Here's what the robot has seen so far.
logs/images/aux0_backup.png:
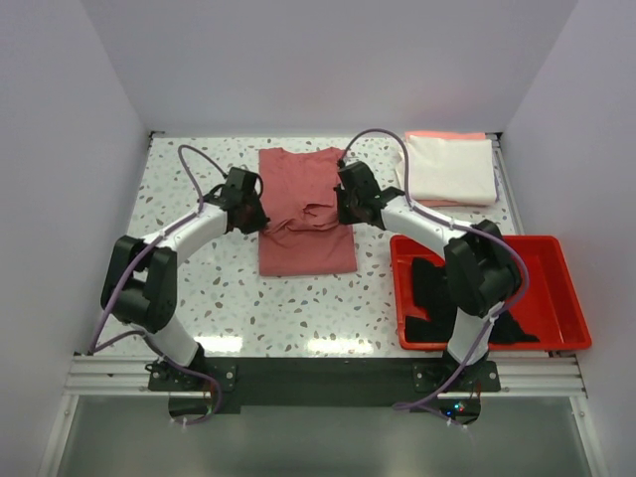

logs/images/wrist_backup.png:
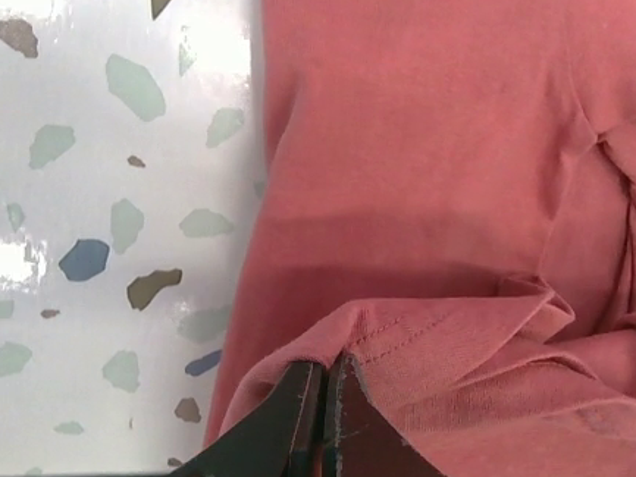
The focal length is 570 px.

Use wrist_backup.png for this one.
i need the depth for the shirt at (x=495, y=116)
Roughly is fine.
~8 inches

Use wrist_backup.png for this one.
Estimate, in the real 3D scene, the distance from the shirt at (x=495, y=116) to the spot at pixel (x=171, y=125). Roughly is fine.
~4 inches

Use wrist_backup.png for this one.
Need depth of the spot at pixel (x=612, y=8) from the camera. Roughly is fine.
~8 inches

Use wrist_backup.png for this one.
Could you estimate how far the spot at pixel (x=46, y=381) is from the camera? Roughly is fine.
~7 inches

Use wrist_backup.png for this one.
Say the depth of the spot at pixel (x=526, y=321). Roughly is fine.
~6 inches

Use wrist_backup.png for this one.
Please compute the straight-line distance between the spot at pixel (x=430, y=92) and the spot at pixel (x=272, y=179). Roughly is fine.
~2 inches

